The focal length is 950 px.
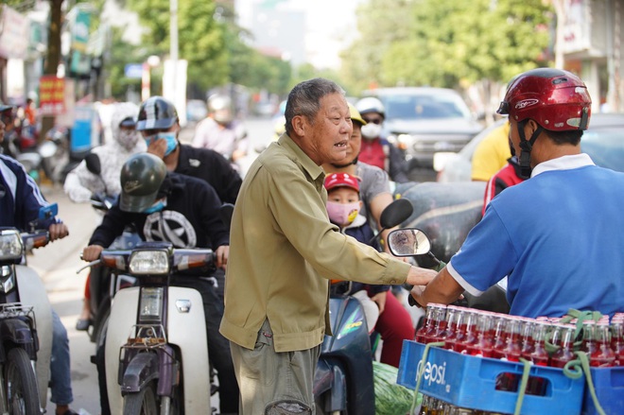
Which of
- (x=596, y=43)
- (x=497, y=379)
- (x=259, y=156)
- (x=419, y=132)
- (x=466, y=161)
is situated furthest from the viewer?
(x=596, y=43)

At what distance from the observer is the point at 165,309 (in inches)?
184

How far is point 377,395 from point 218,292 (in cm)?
107

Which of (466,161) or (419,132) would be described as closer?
(466,161)

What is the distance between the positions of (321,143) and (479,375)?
1216 mm

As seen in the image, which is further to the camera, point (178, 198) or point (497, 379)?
point (178, 198)

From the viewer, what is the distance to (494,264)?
9.83 ft

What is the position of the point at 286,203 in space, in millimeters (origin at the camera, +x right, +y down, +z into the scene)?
(-90, -14, 3396)

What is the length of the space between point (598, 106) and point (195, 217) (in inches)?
939

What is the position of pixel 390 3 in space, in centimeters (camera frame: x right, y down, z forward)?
(612, -1603, 7425)

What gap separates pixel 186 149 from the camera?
250 inches

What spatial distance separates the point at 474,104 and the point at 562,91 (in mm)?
46564

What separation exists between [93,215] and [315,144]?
1337 centimetres

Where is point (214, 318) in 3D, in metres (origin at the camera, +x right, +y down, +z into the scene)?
(-0.52, 0.58, 4.99)

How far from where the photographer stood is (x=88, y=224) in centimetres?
1515

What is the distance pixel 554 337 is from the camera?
270 cm

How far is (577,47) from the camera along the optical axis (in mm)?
26312

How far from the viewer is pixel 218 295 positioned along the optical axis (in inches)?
204

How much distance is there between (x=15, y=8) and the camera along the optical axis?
793 inches

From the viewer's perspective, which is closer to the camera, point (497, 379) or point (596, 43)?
point (497, 379)

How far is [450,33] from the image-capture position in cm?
4312

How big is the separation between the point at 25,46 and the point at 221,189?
52.5 feet

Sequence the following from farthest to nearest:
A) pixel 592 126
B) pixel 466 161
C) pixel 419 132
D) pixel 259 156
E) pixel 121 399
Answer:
pixel 419 132 → pixel 466 161 → pixel 592 126 → pixel 121 399 → pixel 259 156
